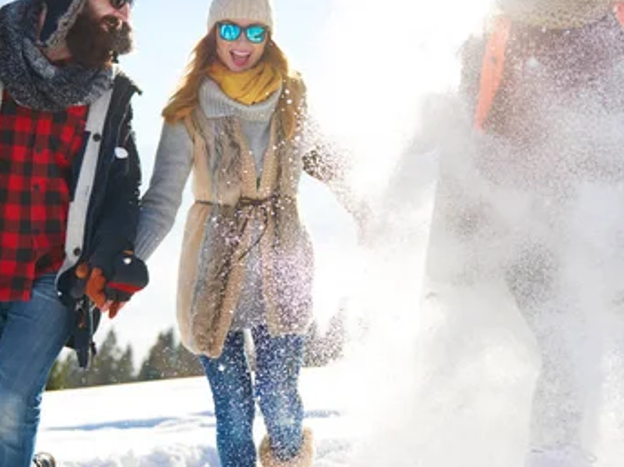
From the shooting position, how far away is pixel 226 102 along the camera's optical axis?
9.13 feet

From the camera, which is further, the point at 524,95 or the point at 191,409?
the point at 191,409

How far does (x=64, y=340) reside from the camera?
8.55ft

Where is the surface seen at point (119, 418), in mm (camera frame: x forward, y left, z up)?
(6398, 1722, -1667)

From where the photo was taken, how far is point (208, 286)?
2804 mm

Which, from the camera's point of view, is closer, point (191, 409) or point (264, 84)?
point (264, 84)

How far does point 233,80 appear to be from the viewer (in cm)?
279

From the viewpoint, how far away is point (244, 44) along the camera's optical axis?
2.82 m

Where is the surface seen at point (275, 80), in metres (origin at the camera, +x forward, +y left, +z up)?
(2.86, 0.15, 0.66)

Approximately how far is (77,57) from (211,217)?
0.80m

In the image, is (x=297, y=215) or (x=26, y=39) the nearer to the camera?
(x=26, y=39)

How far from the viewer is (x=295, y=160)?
116 inches

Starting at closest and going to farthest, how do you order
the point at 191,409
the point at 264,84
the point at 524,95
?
the point at 524,95 < the point at 264,84 < the point at 191,409

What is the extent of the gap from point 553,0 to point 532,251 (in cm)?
91

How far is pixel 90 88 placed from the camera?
8.42 ft

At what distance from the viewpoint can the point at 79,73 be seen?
255 cm

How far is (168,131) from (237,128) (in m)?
0.30

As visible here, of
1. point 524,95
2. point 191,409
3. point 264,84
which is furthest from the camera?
point 191,409

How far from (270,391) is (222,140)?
1067mm

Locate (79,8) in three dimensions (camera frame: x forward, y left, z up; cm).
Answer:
(258, 87, 85)

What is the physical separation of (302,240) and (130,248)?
728 millimetres

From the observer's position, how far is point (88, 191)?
2588 mm

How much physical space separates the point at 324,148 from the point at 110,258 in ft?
3.62
